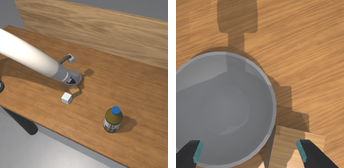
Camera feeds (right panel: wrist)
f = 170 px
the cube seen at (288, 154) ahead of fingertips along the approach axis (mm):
22
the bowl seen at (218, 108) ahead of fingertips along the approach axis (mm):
76
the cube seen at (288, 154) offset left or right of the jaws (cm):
right: 3.2
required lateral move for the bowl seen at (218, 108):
left
